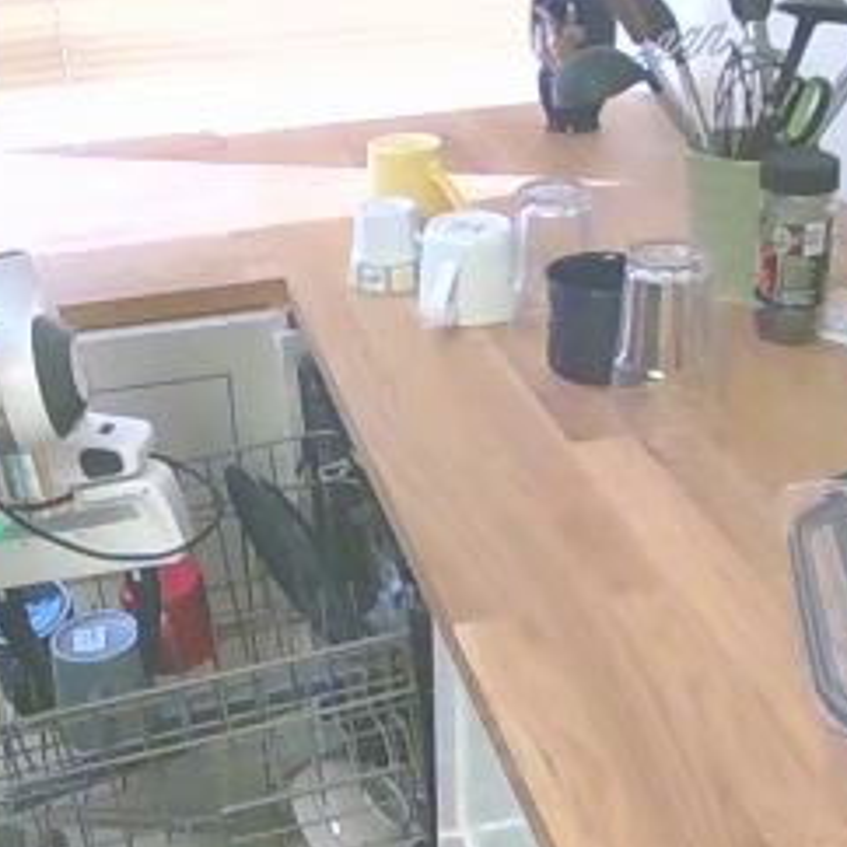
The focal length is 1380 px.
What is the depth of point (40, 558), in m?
1.05
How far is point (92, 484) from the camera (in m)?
1.02
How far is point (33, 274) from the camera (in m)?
0.99
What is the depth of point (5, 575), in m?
1.06
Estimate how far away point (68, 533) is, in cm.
104.3
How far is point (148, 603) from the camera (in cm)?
106.5
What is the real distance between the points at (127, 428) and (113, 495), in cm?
5.2
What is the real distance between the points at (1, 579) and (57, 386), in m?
0.23
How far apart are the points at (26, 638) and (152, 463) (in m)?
0.18
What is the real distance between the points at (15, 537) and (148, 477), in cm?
11.9
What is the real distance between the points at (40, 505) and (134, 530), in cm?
7.3
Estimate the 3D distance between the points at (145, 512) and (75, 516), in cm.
5.5
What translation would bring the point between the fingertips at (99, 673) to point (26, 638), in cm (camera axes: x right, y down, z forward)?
-5.5, -3.1, -1.6
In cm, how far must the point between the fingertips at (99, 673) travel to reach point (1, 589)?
10.5
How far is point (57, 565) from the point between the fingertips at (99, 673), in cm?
10.6
